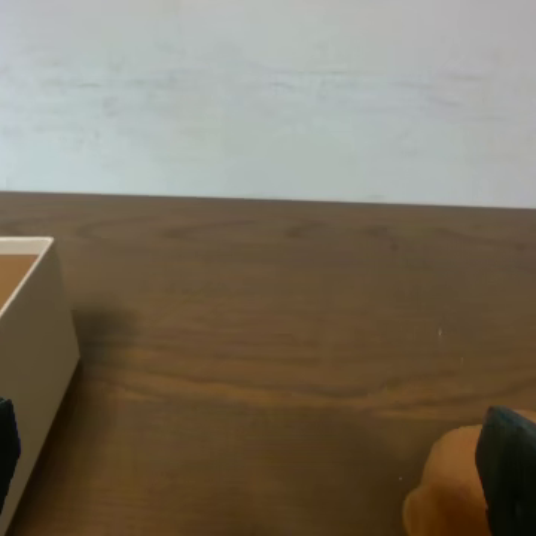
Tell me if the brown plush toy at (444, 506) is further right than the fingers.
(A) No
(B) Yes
B
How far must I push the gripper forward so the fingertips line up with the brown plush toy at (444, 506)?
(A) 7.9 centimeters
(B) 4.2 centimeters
A
